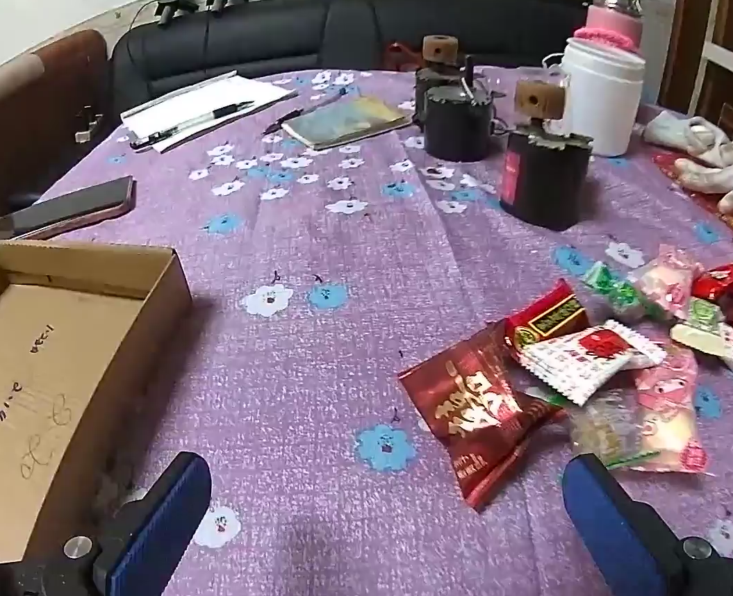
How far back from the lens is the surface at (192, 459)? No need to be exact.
Roughly 4 in
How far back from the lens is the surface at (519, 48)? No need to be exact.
Roughly 46 in
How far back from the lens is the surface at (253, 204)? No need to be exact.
Roughly 12 in
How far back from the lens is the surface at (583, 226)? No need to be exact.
Roughly 10 in
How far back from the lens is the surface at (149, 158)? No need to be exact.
Roughly 16 in
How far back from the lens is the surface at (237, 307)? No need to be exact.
Roughly 9 in
